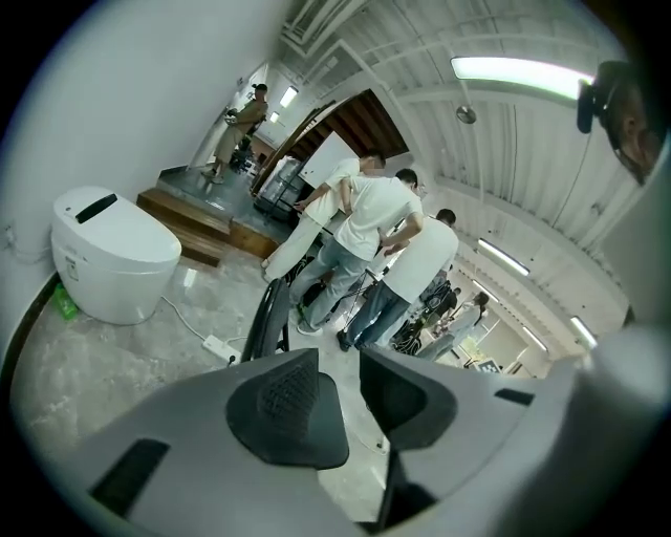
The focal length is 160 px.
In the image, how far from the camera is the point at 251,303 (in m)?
1.229

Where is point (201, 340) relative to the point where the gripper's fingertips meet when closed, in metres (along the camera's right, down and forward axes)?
(-0.811, 0.358, 0.596)

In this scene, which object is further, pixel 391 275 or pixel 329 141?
pixel 329 141

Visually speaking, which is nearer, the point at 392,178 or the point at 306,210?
the point at 392,178

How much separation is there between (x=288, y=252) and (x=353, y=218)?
2.360 feet

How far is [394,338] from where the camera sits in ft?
7.948

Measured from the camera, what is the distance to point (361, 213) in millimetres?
1150

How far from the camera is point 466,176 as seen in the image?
1.999 m

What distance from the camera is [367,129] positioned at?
2.211 meters

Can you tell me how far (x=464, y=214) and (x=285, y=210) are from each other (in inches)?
148.46

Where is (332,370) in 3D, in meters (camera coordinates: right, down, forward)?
(-0.059, 0.882, 1.245)

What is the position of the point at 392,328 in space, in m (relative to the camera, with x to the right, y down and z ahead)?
(0.705, 0.787, 1.981)

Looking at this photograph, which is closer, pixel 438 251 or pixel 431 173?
pixel 438 251

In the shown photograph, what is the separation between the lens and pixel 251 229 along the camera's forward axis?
1.672 m

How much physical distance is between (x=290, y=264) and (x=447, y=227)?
5.073ft

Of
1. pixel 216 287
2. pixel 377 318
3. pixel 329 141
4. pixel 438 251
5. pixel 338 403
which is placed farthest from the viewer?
pixel 329 141

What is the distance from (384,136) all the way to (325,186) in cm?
215.2

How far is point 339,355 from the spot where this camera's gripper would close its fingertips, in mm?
1569

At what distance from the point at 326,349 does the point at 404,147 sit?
3.339m

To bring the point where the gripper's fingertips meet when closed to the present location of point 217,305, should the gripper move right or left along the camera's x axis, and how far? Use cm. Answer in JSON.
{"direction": "left", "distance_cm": 89.5}

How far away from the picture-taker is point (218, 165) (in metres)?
2.087

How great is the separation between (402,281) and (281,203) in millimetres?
2328

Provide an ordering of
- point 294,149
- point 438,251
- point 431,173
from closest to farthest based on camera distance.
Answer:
point 438,251 < point 431,173 < point 294,149

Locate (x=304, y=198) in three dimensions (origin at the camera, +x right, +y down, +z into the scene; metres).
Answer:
(-0.658, -1.336, 2.789)

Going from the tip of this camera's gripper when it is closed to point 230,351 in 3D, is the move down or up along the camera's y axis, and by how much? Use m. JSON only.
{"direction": "down", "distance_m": 0.433}

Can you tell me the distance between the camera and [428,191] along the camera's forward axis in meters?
2.717

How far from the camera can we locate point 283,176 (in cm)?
236.4
